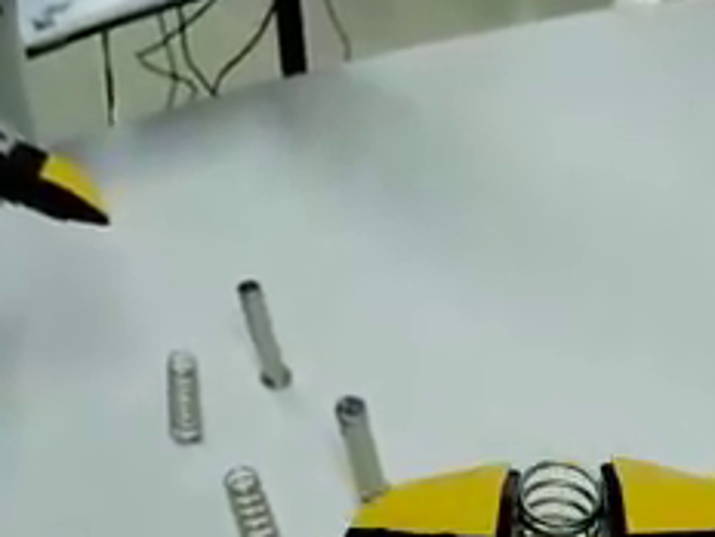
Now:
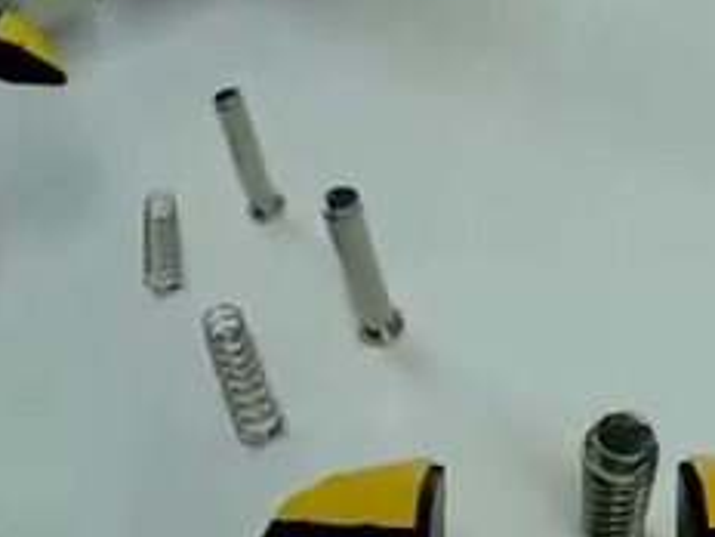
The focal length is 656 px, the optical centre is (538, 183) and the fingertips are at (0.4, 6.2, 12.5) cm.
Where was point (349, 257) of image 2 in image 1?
[355, 452]
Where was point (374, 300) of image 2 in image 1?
[372, 480]
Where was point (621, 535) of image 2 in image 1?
out of view
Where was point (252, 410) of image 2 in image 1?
out of view
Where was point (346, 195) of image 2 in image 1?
[355, 405]
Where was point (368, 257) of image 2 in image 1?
[370, 453]
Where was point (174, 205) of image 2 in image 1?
[194, 364]
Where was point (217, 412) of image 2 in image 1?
out of view
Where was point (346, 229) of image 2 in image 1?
[355, 433]
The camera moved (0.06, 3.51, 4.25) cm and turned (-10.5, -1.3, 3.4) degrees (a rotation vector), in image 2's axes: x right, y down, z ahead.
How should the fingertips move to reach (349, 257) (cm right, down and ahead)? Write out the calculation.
Match in image 1: (355, 452)
Lens distortion: too large to triangulate
Depth by eye ≈ 18.8 cm
Right of the camera ≈ -5.6 cm
Down from the camera ≈ 2.2 cm
Offset = (right, down, depth) − fingertips = (-5.6, 2.2, 18.8) − (0.4, 6.2, 12.5) = (-6.0, -4.0, 6.3) cm
Between the fingers? no
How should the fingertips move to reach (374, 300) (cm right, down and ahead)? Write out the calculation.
Match in image 1: (372, 480)
Lens distortion: too large to triangulate
Depth by eye ≈ 20.1 cm
Right of the camera ≈ -5.2 cm
Down from the camera ≈ 3.7 cm
Offset = (right, down, depth) − fingertips = (-5.2, 3.7, 20.1) − (0.4, 6.2, 12.5) = (-5.6, -2.5, 7.6) cm
Between the fingers? no
